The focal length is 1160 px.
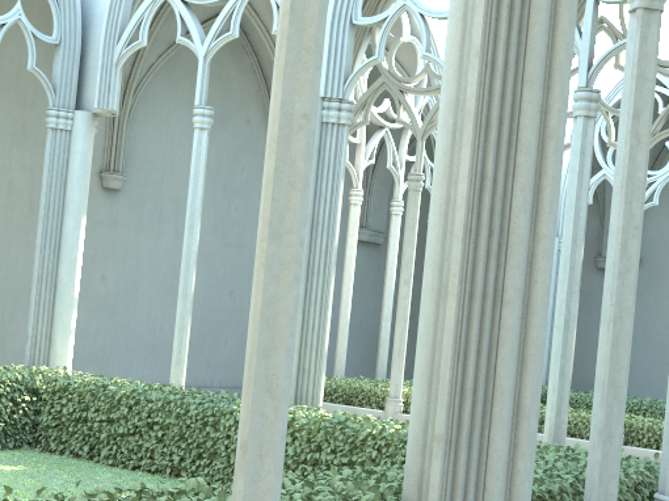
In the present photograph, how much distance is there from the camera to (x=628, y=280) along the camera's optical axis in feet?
23.0

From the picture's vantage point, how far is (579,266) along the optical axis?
10.4m

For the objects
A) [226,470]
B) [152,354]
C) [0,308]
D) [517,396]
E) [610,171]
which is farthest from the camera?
[610,171]

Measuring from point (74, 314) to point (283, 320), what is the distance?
408 inches

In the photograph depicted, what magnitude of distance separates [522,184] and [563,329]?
505 centimetres

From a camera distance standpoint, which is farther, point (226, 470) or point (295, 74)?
point (226, 470)

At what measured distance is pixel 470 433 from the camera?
17.8ft

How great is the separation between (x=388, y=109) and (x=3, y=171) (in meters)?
6.54

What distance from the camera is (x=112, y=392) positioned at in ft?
39.5

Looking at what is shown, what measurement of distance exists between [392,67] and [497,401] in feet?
41.0

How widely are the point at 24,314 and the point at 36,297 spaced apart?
5.33m

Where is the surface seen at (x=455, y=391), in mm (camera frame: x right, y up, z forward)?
(565, -657, 5396)

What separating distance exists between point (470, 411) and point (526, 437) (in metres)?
0.30

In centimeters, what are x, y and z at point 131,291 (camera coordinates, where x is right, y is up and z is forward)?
(-369, -76, 2115)

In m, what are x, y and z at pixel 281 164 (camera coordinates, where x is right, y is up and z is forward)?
(-0.20, 0.31, 4.30)

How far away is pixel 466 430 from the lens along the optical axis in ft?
17.7

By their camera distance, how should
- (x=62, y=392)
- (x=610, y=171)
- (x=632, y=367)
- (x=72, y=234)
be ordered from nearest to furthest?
(x=62, y=392), (x=72, y=234), (x=610, y=171), (x=632, y=367)

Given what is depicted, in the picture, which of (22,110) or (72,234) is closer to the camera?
(72,234)

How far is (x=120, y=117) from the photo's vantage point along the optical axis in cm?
2059

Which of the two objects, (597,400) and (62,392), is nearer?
(597,400)

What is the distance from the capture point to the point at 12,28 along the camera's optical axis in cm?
1883

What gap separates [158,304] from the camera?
2171 centimetres

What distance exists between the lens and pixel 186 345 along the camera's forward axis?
13.0m
